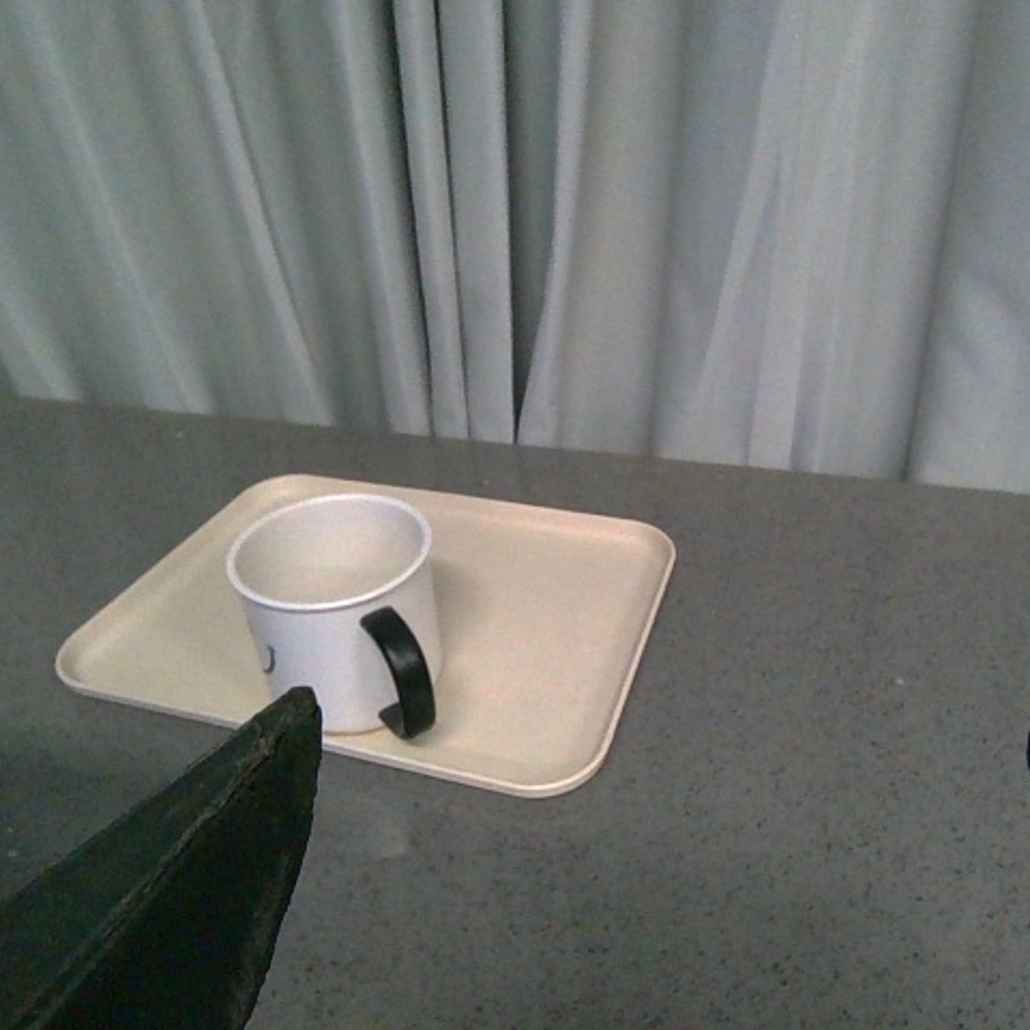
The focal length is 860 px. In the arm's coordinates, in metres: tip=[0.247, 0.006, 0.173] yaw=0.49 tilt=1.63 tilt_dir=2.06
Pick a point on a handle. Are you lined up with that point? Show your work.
Handle: at (406, 717)
Where the gripper would land, going straight down: below the picture
Error right in the picture ≈ -0.101 m
Error up in the picture ≈ 0.219 m
Picture right, in the arm's axes = (cos(yaw), sin(yaw)) = (cos(0.49), sin(0.49)) = (0.882, 0.471)
Picture up, in the arm's axes = (-sin(yaw), cos(yaw)) = (-0.471, 0.882)
Move = error right × picture right + error up × picture up = -0.101 × (0.882, 0.471) + 0.219 × (-0.471, 0.882) = (-0.192, 0.146) m
Goal = tip + move = (0.247, 0.006) + (-0.192, 0.146) = (0.055, 0.152) m
Length of the move = √((-0.192)² + 0.146²) = 0.241 m
Lined up (within 0.02 m)? 0.241 ≥ 0.02, so no
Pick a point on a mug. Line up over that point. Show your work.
Mug: at (331, 574)
Where the gripper would land, going straight down: below the picture
Error right in the picture ≈ -0.160 m
Error up in the picture ≈ 0.316 m
Picture right, in the arm's axes = (cos(yaw), sin(yaw)) = (cos(0.49), sin(0.49)) = (0.882, 0.471)
Picture up, in the arm's axes = (-sin(yaw), cos(yaw)) = (-0.471, 0.882)
Move = error right × picture right + error up × picture up = -0.160 × (0.882, 0.471) + 0.316 × (-0.471, 0.882) = (-0.290, 0.203) m
Goal = tip + move = (0.247, 0.006) + (-0.290, 0.203) = (-0.043, 0.209) m
Length of the move = √((-0.290)² + 0.203²) = 0.354 m
Already lined up (within 0.02 m)? 0.354 ≥ 0.02, so no
